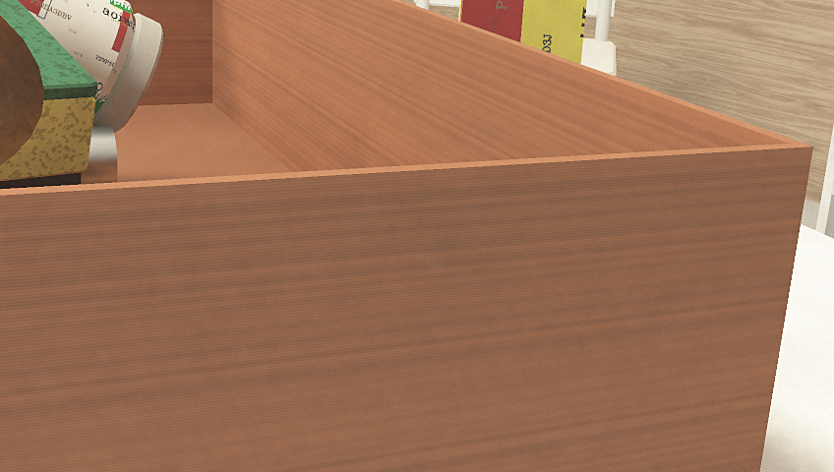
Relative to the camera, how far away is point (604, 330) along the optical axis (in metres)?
0.286

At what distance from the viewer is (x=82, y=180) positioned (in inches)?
22.18

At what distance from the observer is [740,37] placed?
10.463 feet

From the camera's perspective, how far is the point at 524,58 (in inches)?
16.46

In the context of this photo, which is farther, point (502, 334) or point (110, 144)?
point (110, 144)

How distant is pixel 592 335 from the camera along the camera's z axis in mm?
285

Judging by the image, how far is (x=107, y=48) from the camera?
1.822ft

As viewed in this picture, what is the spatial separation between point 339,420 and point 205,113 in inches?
22.72

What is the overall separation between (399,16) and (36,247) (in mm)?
317

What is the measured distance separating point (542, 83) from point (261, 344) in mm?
191

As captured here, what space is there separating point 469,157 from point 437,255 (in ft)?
0.684

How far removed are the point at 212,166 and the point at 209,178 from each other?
45.4 centimetres

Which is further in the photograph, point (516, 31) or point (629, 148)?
point (516, 31)

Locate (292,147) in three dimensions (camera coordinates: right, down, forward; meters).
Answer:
(-0.072, -0.051, 0.678)

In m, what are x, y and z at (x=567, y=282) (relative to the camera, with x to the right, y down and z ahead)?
(0.036, 0.011, 0.277)

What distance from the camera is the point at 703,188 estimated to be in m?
0.285

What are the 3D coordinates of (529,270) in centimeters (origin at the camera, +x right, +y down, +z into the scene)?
(2.6, 0.8, 27.2)

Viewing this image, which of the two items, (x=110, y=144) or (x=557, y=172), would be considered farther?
(x=110, y=144)

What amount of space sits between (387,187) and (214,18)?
23.70 inches

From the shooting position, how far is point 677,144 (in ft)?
1.113

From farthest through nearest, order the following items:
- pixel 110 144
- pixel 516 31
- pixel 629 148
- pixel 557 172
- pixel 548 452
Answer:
1. pixel 516 31
2. pixel 110 144
3. pixel 629 148
4. pixel 548 452
5. pixel 557 172

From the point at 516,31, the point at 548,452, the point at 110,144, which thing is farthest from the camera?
the point at 516,31

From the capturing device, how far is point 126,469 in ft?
0.809
